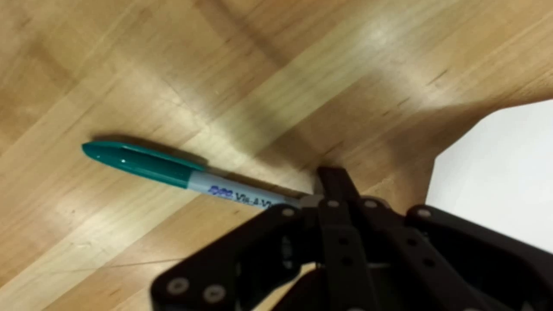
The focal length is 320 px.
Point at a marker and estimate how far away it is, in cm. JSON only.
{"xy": [144, 162], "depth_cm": 15.1}
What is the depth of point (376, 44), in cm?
14.2
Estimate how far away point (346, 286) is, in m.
0.08
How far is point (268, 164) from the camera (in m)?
0.16
